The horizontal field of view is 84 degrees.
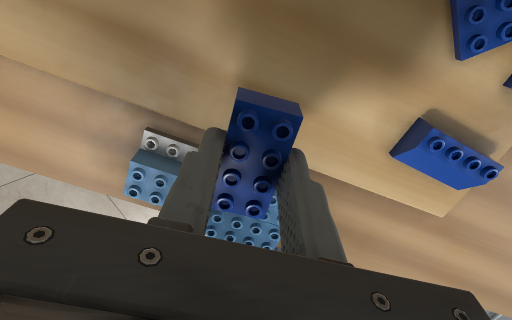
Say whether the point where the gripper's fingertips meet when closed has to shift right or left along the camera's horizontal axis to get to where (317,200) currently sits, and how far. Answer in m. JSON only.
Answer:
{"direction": "right", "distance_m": 0.026}

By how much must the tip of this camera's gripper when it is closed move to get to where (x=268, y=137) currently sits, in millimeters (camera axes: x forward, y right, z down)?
(-19, 8, -7)

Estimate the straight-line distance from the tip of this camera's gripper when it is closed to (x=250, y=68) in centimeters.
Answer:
6.1

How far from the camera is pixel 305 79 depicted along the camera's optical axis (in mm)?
183

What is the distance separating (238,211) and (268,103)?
0.203ft

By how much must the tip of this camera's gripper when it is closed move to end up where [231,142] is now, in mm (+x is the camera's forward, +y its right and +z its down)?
(-18, -10, -5)

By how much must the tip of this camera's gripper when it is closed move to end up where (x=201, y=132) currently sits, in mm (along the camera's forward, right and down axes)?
(62, -39, -17)

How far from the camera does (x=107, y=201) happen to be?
1.308m

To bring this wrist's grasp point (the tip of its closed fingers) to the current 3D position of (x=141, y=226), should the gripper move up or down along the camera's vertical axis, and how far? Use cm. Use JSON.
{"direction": "down", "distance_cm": 1.8}

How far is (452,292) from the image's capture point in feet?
0.236

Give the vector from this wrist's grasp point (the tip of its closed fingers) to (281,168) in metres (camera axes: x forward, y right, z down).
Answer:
(-0.011, 0.015, 0.007)

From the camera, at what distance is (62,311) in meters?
0.044

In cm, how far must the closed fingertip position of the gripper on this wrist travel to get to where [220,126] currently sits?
5.6

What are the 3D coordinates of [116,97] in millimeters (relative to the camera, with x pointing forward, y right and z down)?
(190, -93, -42)

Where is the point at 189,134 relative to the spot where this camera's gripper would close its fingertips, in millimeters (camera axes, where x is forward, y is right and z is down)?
(63, -48, -16)

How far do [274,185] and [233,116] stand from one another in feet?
0.140

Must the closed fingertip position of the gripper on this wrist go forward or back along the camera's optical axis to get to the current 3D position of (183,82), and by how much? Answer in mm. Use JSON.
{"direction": "forward", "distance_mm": 31}

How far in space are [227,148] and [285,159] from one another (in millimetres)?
29

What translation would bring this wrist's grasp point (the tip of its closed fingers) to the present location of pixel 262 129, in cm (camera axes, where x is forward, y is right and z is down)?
(-2.1, 0.5, -1.1)

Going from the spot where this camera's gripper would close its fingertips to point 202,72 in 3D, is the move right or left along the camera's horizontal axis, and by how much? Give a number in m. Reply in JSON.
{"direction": "left", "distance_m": 0.032}
